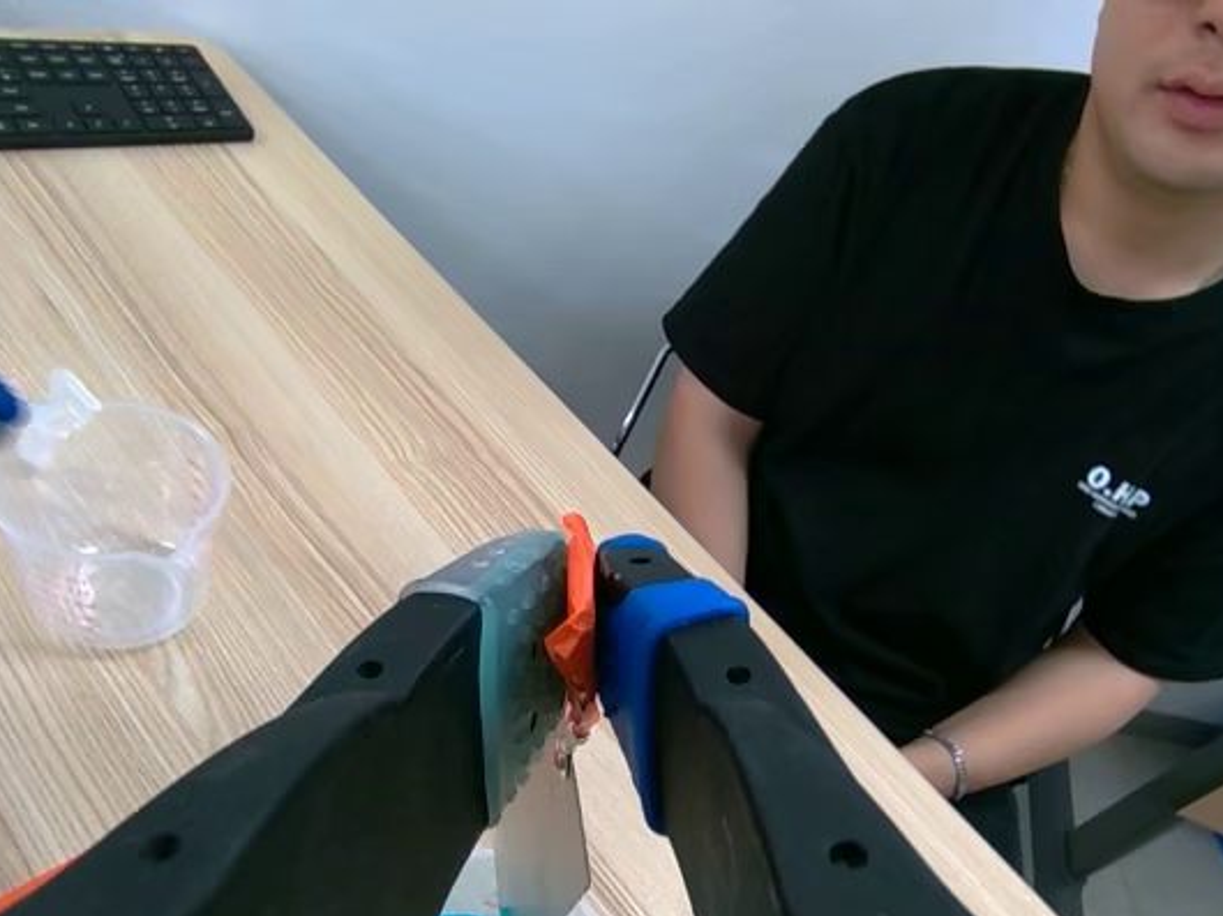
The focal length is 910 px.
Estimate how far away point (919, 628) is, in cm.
71.4
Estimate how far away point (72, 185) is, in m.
0.611
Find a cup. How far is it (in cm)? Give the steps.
Position in the image: (104, 497)
Opposite edges: (56, 633), (140, 403)
Apparent size = sqrt((140 - 56)^2 + (633 - 403)^2) = 245 px
Actual size ≈ 11.1 cm
Depth = focal length * actual size / apparent size = 910 * 11.1 / 245 = 41.2 cm
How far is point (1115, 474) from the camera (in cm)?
63.2
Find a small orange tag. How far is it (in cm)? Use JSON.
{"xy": [571, 644], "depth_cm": 11.7}
